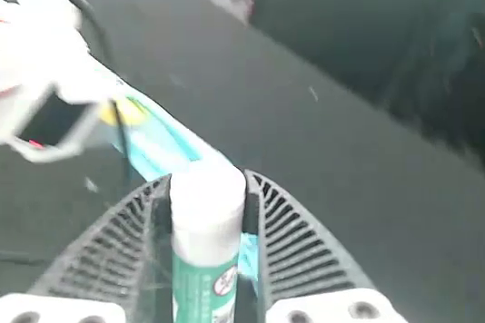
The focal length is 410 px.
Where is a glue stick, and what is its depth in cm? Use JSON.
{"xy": [207, 193], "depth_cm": 11.1}
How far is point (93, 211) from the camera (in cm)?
36.6
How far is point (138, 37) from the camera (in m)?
0.570
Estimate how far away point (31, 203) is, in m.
0.364
